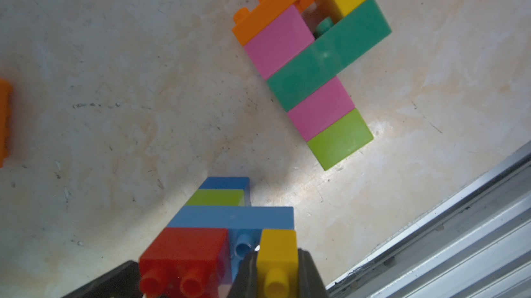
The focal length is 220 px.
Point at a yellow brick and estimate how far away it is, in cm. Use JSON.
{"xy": [278, 260], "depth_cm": 7.5}
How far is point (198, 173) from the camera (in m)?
0.16
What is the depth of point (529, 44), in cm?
12.9
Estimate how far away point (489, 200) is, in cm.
15.5
